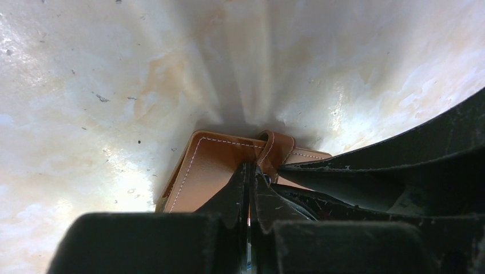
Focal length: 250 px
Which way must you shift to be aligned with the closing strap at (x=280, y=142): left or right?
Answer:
Right.
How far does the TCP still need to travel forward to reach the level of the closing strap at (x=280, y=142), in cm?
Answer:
Close to 1.1 cm.
